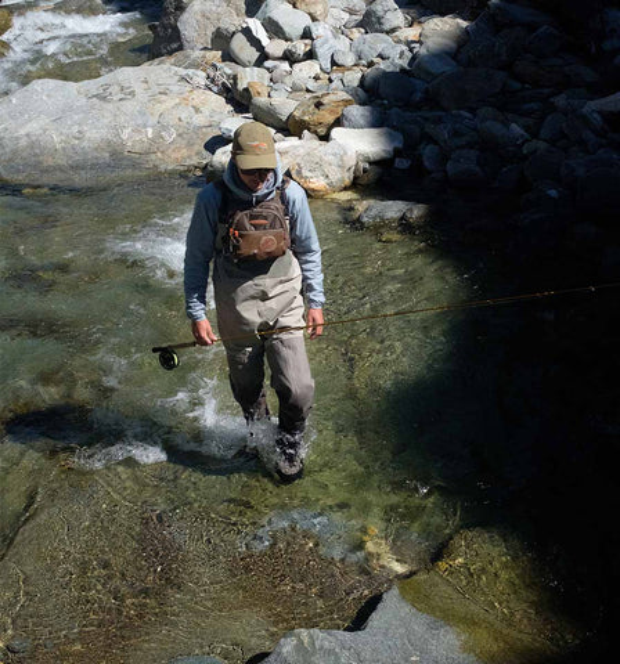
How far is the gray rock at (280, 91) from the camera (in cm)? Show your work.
Edges: (269, 91), (291, 91)
Actual size ≈ 35.0 cm
Apparent size = 291 − 269 = 22 px
Focal length ≈ 750 px
Depth = focal length × actual size / apparent size = 750 × 35.0 / 22 = 1193.2 cm
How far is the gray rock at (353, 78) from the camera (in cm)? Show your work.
Edges: (341, 77), (361, 77)
Actual size ≈ 33.0 cm
Apparent size = 361 − 341 = 20 px
Depth = focal length × actual size / apparent size = 750 × 33.0 / 20 = 1237.5 cm
